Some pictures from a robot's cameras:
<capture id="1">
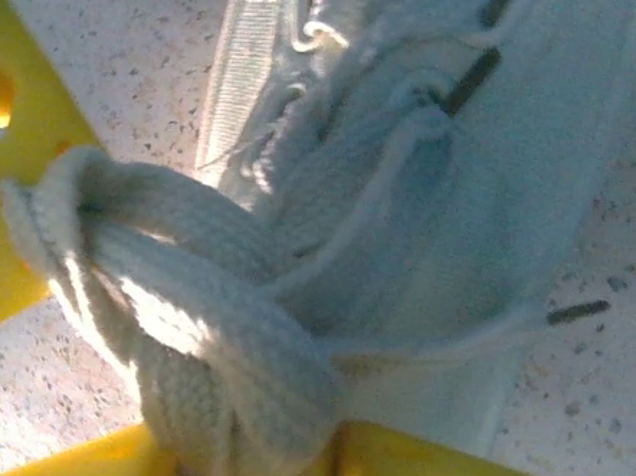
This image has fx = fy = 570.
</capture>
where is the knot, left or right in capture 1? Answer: Left
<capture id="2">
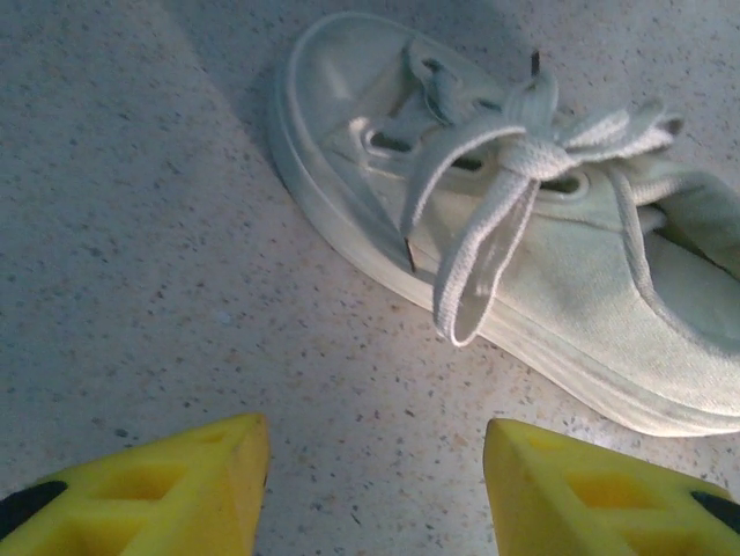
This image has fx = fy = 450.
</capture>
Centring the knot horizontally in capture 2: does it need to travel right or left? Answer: Left
